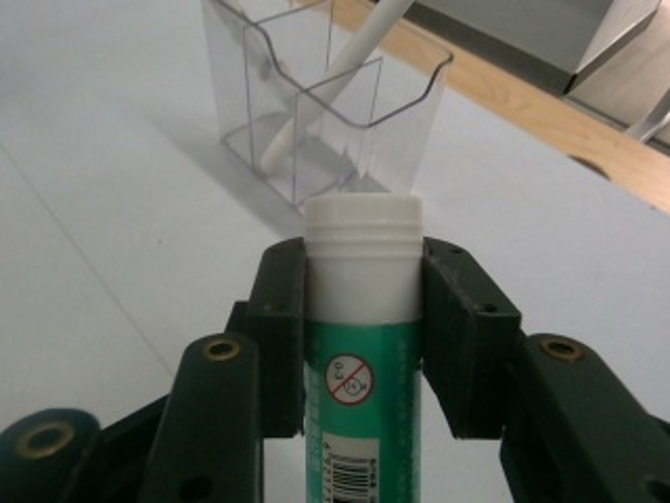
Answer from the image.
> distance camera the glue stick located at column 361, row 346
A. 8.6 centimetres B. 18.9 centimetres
A
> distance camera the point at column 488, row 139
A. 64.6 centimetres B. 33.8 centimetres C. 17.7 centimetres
B
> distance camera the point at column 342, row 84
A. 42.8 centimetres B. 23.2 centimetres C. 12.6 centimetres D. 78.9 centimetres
B
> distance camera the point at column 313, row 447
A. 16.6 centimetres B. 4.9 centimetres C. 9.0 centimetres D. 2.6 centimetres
C
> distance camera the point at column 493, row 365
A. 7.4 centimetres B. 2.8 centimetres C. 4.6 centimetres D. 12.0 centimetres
A
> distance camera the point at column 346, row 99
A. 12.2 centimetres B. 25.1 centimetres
B
